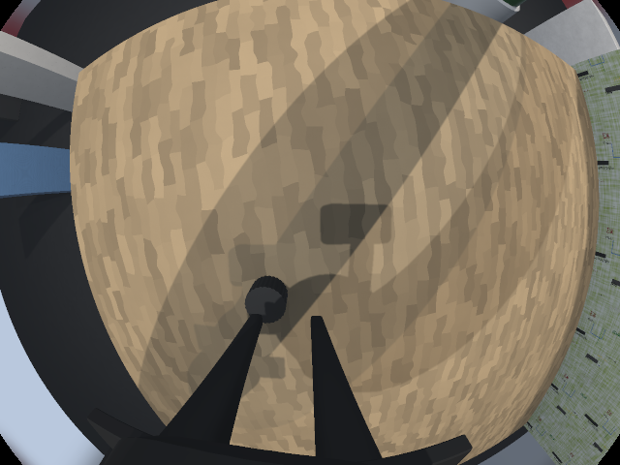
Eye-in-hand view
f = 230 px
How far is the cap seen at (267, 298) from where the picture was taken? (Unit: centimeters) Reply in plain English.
Along the camera's viewing axis, the cap seen at (267, 298) is 14.0 cm out.
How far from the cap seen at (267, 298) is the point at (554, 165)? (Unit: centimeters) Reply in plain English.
The vector from the point at (554, 165) to the cap seen at (267, 298) has a length of 33.7 cm.
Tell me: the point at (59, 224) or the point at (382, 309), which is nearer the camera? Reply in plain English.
Comparing the point at (59, 224) with the point at (382, 309), the nearer to the camera is the point at (382, 309).
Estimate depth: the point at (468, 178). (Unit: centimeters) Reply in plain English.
Relative to the camera, the point at (468, 178) sits at a depth of 15.2 cm.
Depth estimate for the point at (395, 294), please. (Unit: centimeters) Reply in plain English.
Along the camera's viewing axis, the point at (395, 294) is 16.5 cm out.
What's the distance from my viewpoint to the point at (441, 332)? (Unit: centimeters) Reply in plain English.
The point at (441, 332) sits 17.4 cm from the camera.
